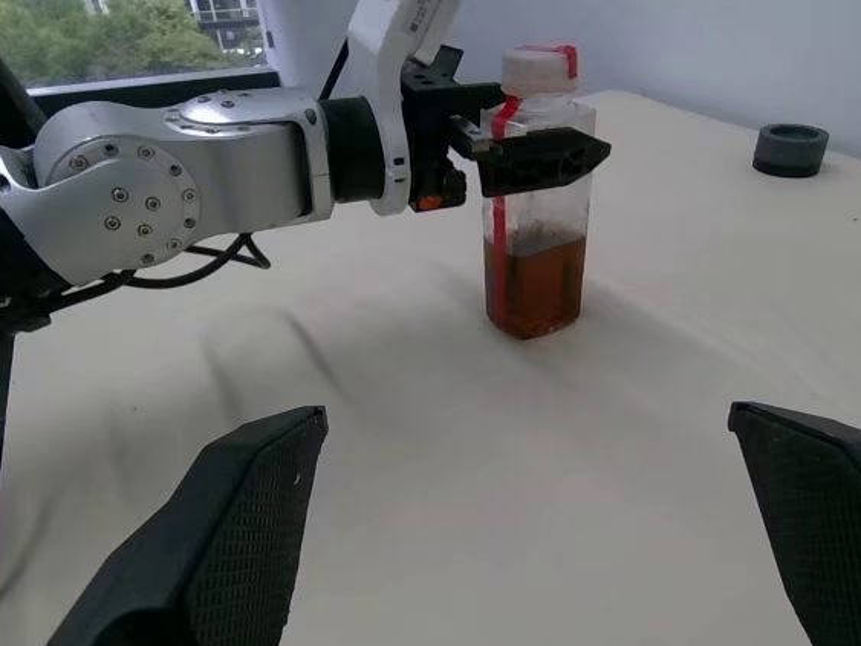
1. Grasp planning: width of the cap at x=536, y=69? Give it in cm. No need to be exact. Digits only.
2
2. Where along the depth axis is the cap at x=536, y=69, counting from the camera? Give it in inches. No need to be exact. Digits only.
12
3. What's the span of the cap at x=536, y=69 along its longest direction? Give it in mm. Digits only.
37
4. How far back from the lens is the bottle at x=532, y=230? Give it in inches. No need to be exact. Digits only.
14
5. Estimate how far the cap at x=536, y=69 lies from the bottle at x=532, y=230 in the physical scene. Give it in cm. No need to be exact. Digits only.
9
